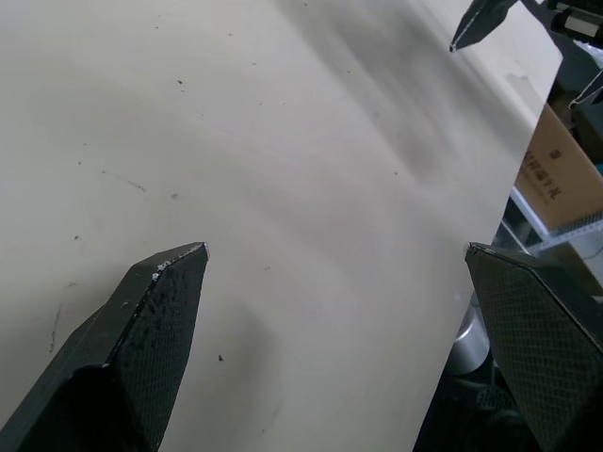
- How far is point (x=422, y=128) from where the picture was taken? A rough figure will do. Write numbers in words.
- nine inches
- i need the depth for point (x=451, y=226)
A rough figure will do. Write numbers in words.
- eight inches
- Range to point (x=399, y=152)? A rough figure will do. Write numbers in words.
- eight inches
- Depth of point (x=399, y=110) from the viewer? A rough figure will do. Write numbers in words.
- eight inches
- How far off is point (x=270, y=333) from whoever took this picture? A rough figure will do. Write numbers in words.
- four inches
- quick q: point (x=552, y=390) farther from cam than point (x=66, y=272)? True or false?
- false
